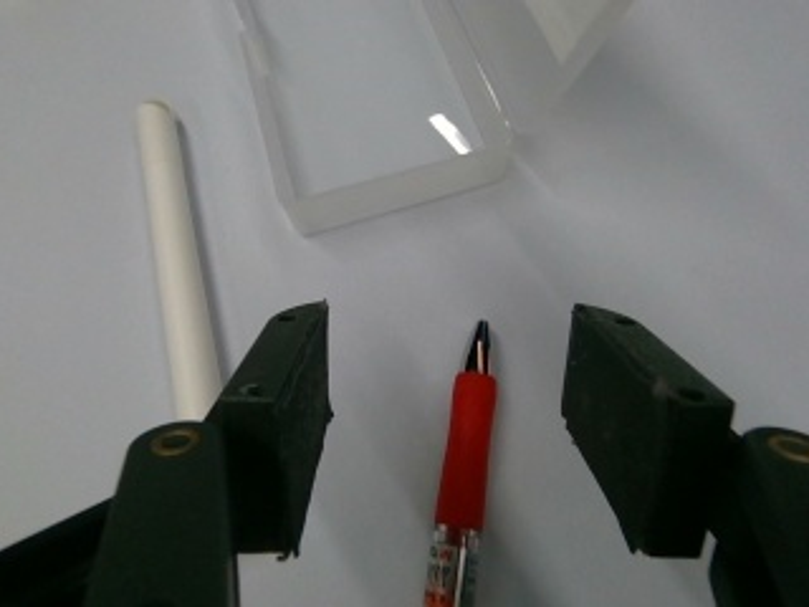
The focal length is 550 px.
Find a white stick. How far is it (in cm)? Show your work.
Pixel: (183, 302)
Edge pixels: (159, 262), (199, 256)
Span in the image = √((199 - 159)² + (262 - 256)²) = 40 px
Physical span ≈ 1.2 cm
Distance from the camera = focal length · physical span / span in the image = 550 · 1.2 / 40 = 16.5 cm
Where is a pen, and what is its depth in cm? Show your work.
Pixel: (463, 484)
Edge pixels: (443, 462), (486, 467)
Span in the image = √((486 - 443)² + (467 - 462)²) = 43 px
Physical span ≈ 1.1 cm
Distance from the camera = focal length · physical span / span in the image = 550 · 1.1 / 43 = 14.1 cm
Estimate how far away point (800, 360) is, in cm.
14.9
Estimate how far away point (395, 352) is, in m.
0.159
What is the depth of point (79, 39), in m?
0.219
